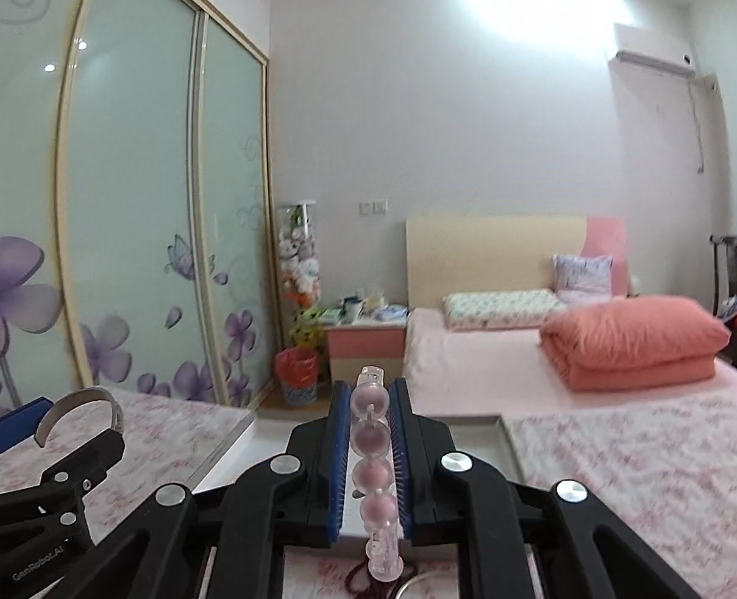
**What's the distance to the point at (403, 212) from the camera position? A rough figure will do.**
8 feet

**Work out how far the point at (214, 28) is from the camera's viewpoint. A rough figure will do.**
5 feet

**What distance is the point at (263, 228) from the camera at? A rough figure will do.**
8 feet

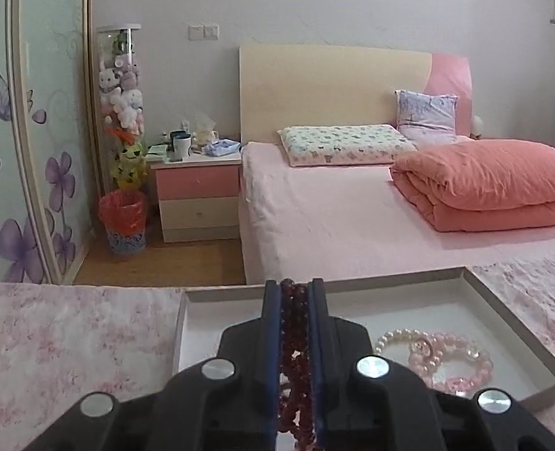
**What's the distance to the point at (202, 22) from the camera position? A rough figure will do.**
6 feet

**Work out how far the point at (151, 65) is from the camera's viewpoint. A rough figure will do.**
7 feet

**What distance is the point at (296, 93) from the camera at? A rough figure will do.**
7 feet

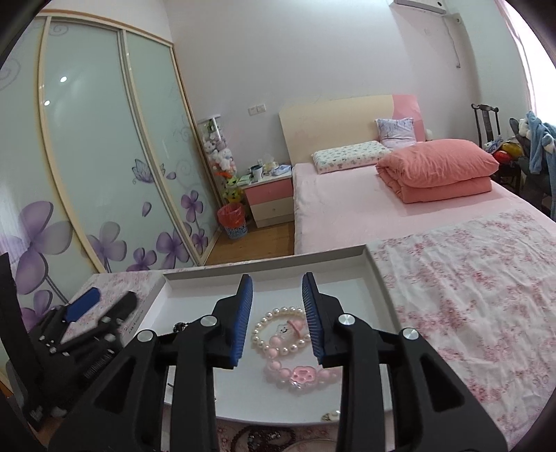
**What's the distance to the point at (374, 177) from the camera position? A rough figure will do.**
4 feet

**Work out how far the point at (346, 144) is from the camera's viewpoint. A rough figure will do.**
6 feet

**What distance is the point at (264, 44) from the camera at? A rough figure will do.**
5 feet

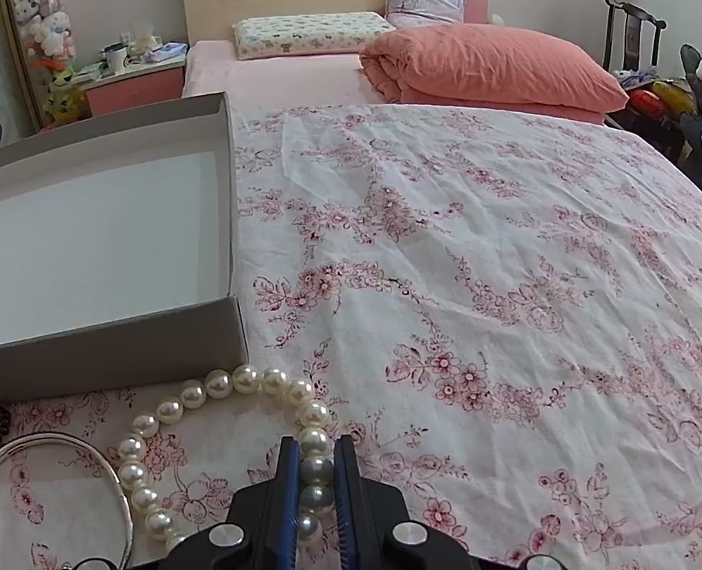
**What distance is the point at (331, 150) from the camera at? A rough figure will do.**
1 foot

